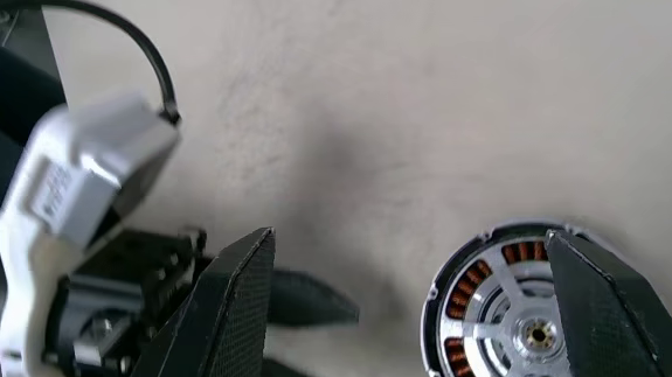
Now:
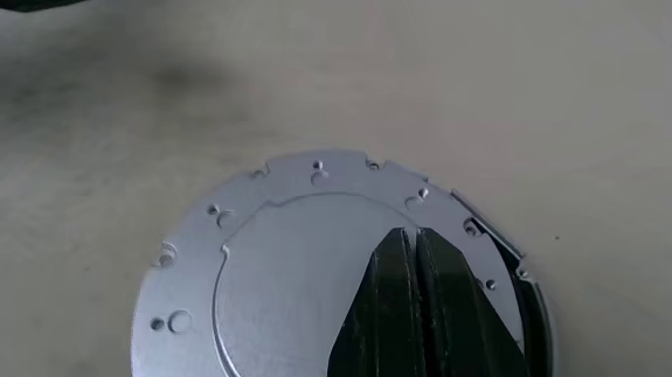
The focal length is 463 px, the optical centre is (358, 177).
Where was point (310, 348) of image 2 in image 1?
out of view
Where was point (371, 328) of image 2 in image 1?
on the gripper
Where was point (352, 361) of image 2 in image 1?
on the gripper
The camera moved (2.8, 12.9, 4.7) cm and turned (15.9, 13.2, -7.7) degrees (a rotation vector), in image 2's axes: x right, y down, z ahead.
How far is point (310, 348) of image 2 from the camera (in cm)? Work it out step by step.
In image 1: out of view, so can't triangulate
Estimated depth ≈ 9.2 cm
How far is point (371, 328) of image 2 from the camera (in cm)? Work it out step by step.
In image 1: it moves with the camera, so can't triangulate
Estimated depth ≈ 6.7 cm
